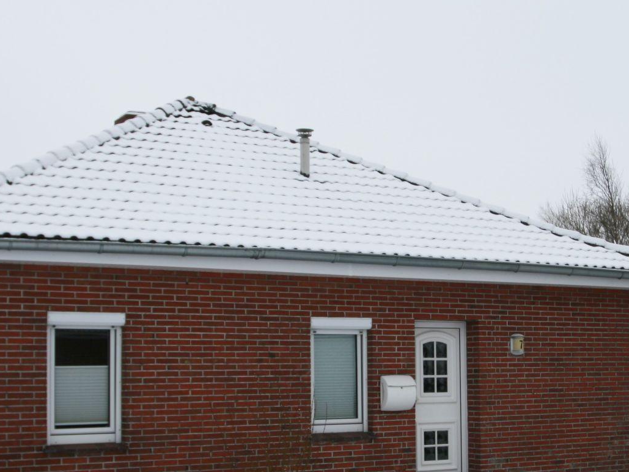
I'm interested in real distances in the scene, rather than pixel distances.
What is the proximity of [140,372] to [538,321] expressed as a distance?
526cm

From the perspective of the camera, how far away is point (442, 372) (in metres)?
12.5

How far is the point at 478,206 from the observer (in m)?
14.3

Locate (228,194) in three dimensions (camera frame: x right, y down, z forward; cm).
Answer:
(-102, -48, 1216)

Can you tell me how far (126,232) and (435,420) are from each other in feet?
15.0

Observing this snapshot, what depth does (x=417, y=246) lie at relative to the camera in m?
12.0

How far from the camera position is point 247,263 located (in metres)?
10.8

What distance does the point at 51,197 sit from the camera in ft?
35.8

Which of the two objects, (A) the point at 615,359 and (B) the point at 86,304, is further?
(A) the point at 615,359

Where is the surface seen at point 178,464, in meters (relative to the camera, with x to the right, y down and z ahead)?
(-1.42, 2.40, 10.47)

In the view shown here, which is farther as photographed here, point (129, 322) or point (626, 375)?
point (626, 375)

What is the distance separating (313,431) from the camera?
37.2ft

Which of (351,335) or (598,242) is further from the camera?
(598,242)

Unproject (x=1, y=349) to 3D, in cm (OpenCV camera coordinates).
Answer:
(-301, 111, 991)

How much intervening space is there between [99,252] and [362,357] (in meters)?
3.41

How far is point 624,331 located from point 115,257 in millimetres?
7136

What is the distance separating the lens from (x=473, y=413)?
12.3 metres

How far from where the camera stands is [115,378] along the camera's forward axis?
10424 millimetres

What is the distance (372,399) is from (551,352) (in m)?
2.70

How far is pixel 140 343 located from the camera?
10.5 meters

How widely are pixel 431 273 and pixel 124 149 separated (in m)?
4.08
